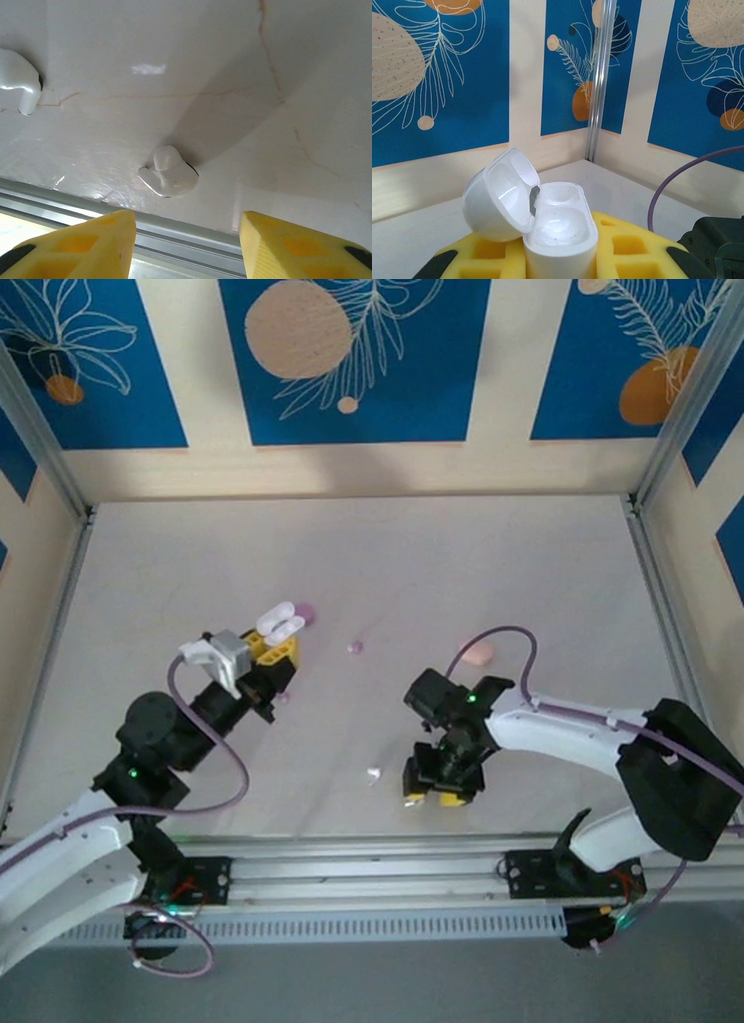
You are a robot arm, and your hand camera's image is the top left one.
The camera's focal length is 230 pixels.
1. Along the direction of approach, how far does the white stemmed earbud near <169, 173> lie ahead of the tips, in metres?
That'd be 0.013 metres.
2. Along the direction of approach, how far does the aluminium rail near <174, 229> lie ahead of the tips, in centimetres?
Looks like 3.7 centimetres.
